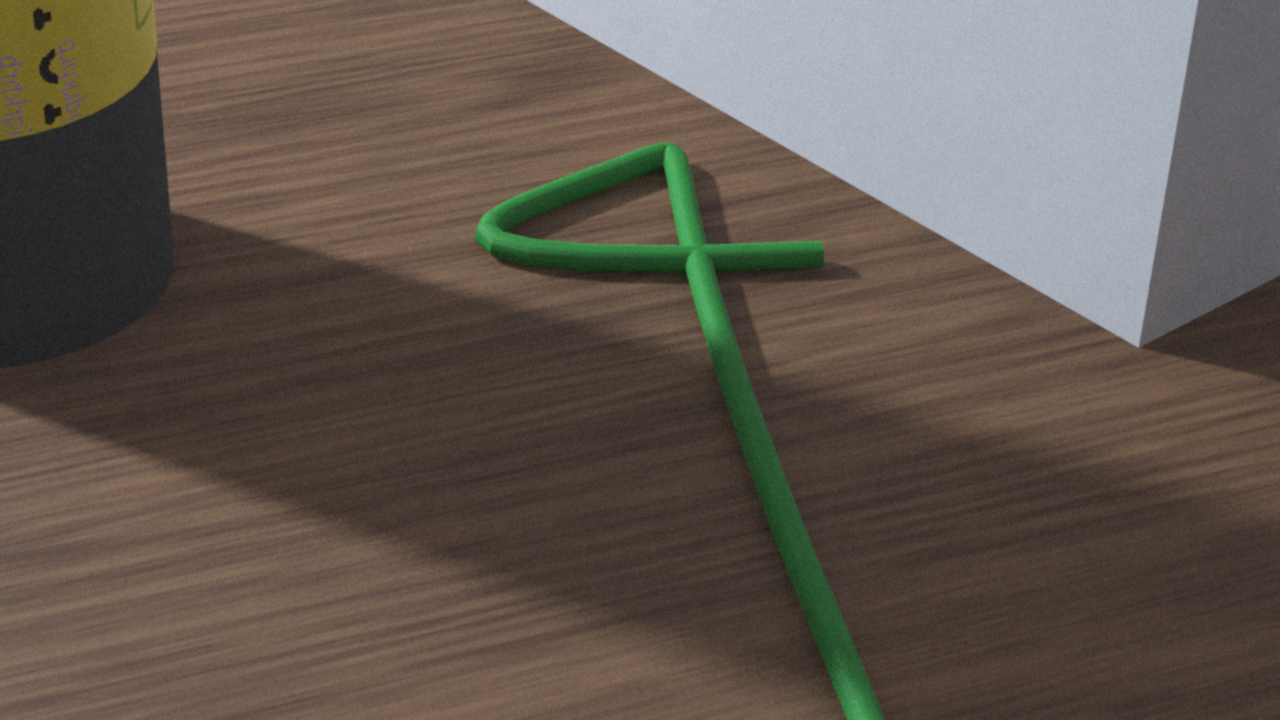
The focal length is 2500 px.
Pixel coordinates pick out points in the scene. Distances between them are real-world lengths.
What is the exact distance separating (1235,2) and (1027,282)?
0.064 metres

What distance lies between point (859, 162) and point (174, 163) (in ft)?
0.402

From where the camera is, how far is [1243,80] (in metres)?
0.391

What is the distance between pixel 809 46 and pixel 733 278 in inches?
1.99

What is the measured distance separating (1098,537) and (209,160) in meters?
0.178

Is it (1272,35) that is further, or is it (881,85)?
(881,85)

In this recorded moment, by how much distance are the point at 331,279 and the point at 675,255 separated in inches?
2.27

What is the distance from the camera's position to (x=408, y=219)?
17.08 inches

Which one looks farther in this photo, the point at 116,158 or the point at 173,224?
the point at 173,224

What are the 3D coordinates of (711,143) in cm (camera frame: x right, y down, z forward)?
(1.3, -4.0, 46.0)

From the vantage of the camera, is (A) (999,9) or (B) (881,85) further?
(B) (881,85)

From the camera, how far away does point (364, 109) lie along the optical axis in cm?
46.7

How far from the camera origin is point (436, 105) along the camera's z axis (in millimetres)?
469

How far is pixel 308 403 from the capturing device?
386 mm

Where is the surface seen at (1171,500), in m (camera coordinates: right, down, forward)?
(0.079, 0.021, 0.373)

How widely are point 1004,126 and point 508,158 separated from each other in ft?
0.305

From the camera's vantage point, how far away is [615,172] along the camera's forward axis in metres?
0.443

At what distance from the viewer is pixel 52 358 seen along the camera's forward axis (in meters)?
0.394

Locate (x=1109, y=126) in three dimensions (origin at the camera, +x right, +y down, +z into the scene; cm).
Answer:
(7.4, -3.7, 39.5)

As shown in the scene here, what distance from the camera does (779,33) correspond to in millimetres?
450

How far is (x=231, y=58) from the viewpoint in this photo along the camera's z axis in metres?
0.482
